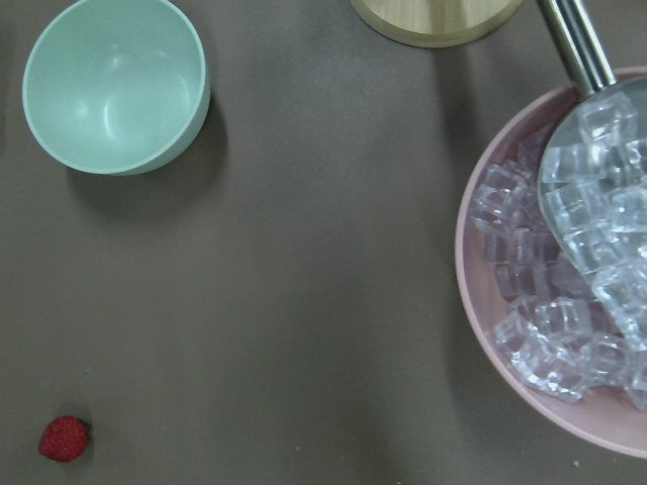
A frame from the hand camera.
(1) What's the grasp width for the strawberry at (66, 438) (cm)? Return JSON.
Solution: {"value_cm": 3.1}
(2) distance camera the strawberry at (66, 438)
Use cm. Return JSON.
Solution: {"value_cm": 33.1}
